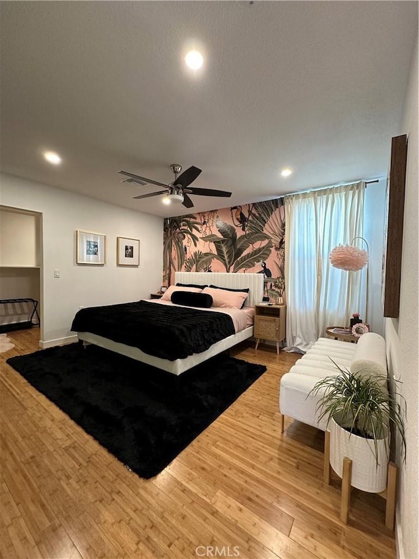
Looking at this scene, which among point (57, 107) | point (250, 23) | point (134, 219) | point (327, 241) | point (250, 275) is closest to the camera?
point (250, 23)

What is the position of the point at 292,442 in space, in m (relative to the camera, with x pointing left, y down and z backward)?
(-0.66, 1.27, -1.74)

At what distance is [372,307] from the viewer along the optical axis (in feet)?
10.3

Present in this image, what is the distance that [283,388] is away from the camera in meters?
1.70

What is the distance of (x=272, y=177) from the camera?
3127 mm

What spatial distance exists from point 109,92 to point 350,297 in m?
3.63

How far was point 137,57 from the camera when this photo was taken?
139 cm

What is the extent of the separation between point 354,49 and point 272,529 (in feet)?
8.80

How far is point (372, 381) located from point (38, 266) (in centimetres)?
497

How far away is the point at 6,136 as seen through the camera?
2.25 metres

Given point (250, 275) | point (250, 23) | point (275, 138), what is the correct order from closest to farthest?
point (250, 23) < point (275, 138) < point (250, 275)

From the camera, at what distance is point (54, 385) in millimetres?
2479

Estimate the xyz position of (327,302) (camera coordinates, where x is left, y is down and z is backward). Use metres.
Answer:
(-1.82, 0.36, -3.44)

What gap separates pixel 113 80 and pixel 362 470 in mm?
2843

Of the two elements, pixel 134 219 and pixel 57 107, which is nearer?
pixel 57 107

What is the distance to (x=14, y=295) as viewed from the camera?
4.98 metres

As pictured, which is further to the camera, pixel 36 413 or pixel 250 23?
pixel 36 413

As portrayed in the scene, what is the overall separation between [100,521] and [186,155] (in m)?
3.07

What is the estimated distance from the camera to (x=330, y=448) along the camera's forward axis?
1336mm

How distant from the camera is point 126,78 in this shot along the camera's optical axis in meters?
1.54

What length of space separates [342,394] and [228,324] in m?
1.96

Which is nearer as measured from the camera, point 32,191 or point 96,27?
point 96,27

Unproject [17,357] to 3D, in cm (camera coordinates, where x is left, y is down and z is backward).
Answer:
(278, 113, -321)
